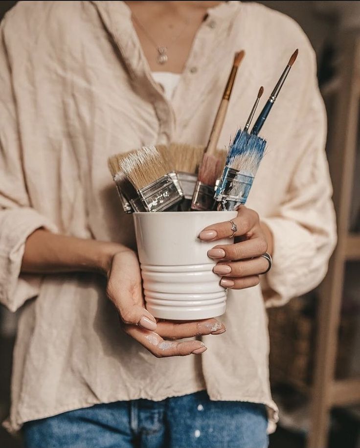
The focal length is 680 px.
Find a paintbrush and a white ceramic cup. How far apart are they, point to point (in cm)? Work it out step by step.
Paintbrush: pixel (210, 148), depth ≈ 85.8 cm
White ceramic cup: pixel (179, 264), depth ≈ 79.6 cm
Gap across the image ≈ 14.8 cm
Depth gap = 85.8 - 79.6 = 6.2 cm
Straight-line distance = √(gap across the image² + depth gap²) = √(14.8² + 6.2²) = 16.0 cm
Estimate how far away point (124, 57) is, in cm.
97.2
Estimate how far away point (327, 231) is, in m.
1.07
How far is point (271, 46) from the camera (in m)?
1.03
